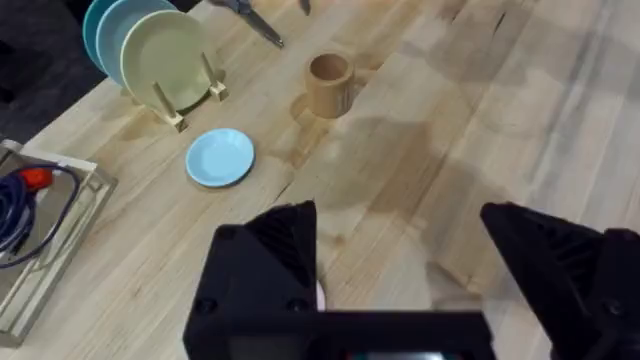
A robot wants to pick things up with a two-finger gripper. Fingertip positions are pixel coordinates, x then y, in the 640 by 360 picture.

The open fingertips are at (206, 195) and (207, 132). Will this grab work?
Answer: Yes

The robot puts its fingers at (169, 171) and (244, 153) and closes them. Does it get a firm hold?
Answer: No

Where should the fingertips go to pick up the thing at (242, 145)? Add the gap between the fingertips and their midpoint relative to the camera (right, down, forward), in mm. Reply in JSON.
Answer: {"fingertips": [[186, 177], [257, 144]], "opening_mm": 90, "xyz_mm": [-112, -27, 429]}

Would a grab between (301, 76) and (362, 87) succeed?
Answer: Yes

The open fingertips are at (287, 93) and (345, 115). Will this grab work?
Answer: No

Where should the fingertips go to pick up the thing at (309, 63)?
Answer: [[298, 87], [361, 85]]

